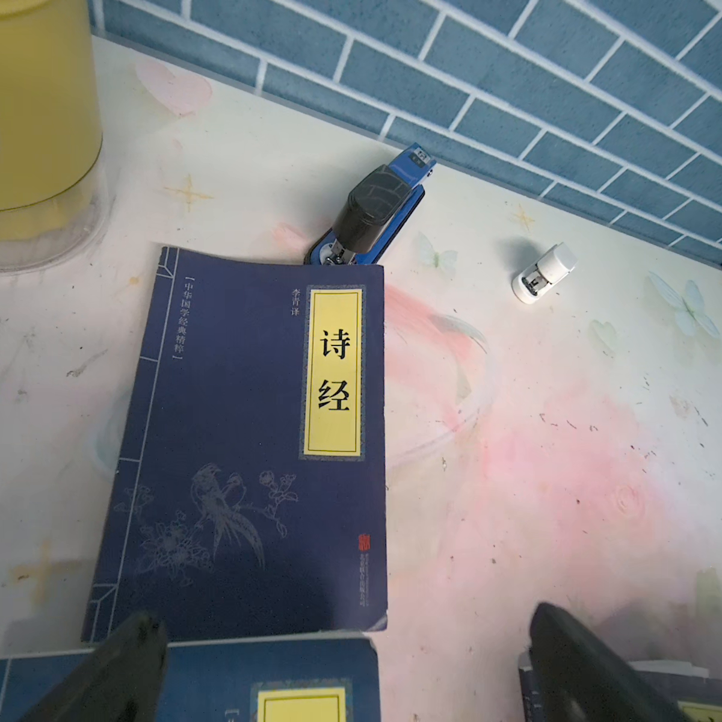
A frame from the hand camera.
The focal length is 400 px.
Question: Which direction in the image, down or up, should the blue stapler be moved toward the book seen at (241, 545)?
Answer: down

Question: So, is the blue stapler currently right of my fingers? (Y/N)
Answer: Y

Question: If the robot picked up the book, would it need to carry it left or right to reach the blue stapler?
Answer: right

